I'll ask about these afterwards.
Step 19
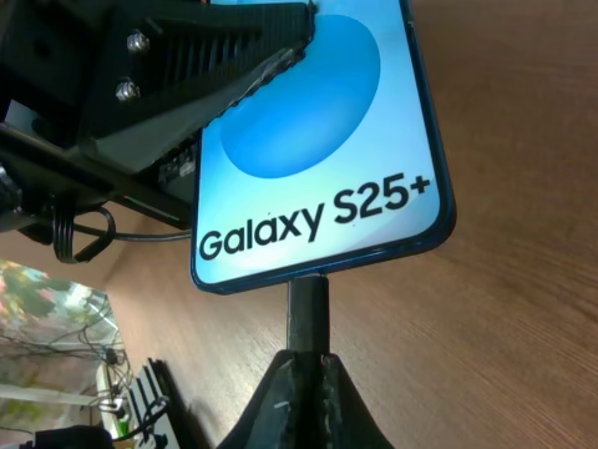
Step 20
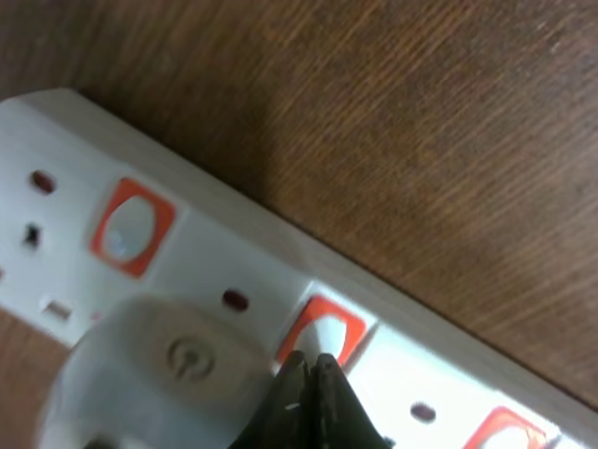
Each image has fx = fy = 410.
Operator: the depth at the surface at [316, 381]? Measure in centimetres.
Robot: 7.9
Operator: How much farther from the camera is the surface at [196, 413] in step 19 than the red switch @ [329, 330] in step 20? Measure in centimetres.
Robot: 39.2
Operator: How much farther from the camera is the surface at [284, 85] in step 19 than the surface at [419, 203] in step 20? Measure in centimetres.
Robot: 2.7
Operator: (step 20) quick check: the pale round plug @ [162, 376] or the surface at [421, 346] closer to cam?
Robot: pale round plug @ [162, 376]
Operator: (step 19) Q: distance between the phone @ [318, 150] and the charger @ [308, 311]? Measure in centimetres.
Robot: 4.4
